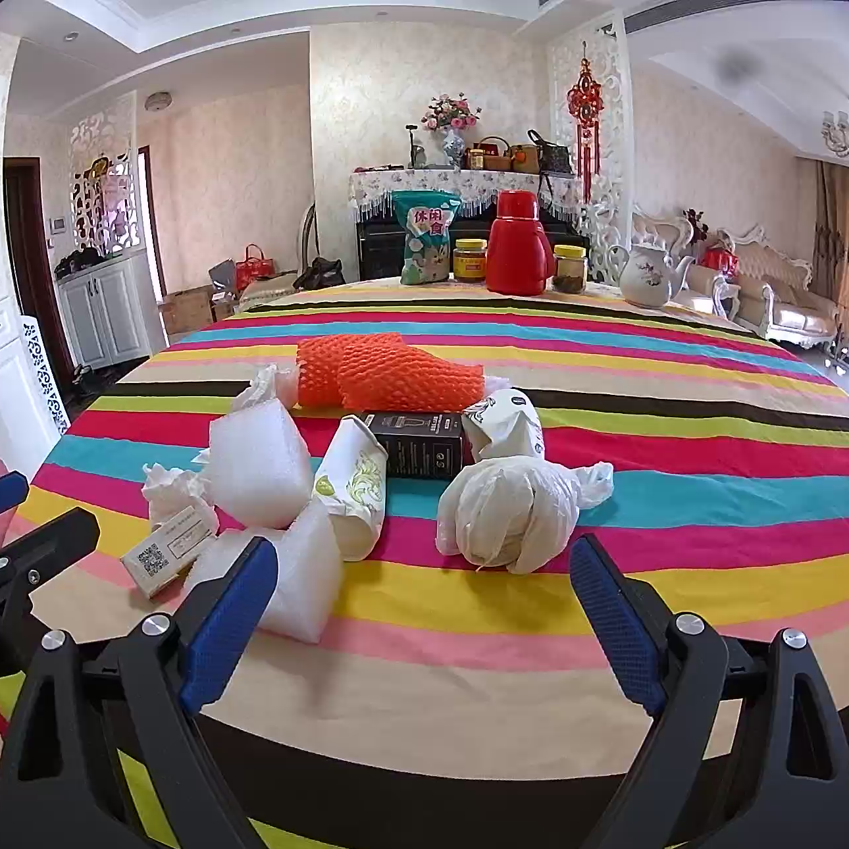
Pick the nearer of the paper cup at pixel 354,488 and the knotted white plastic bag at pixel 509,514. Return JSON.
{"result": "knotted white plastic bag"}
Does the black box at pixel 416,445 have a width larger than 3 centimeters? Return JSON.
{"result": true}
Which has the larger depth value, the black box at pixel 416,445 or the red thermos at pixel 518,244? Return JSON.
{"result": "red thermos"}
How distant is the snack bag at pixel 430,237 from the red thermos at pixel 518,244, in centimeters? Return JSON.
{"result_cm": 21.4}
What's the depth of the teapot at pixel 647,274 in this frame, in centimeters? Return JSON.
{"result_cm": 73.0}
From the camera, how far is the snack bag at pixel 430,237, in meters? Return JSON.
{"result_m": 0.863}
